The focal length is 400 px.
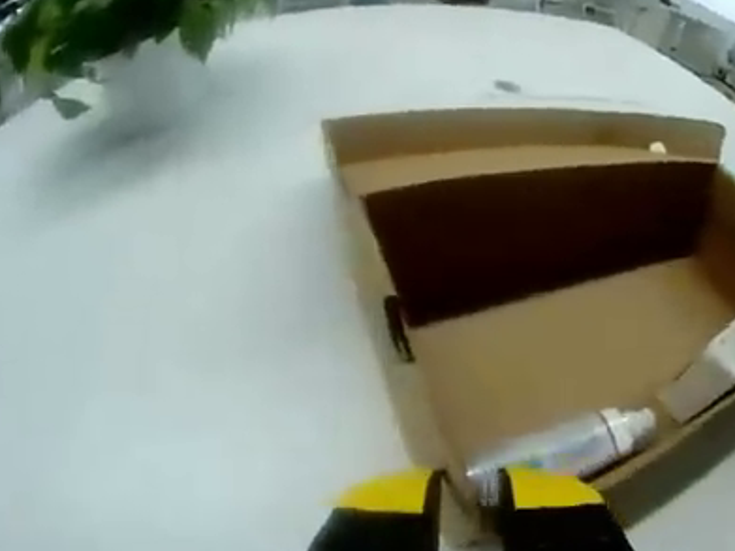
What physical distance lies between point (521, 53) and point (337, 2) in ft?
8.419

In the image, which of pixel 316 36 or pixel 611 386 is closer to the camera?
pixel 611 386

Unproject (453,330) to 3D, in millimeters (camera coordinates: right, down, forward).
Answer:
(52, 33, 235)

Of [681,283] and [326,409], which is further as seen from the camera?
[681,283]

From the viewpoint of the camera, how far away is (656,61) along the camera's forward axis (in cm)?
70.5

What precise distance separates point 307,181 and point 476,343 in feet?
0.680

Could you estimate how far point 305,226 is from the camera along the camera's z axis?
0.306 meters

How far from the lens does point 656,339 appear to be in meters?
0.215

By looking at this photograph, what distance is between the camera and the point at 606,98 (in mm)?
480

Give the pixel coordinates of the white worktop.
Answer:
(138, 333)

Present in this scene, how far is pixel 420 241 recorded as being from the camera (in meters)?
0.214

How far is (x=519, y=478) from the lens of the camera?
0.299 ft

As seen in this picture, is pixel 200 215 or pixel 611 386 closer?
pixel 611 386

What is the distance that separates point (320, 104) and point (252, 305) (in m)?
0.292

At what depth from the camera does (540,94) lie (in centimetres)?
47.0

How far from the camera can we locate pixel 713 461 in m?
0.154

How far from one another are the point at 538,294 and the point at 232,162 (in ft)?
1.025

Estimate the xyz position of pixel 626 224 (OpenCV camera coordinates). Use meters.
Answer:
(0.185, -0.040, 0.242)
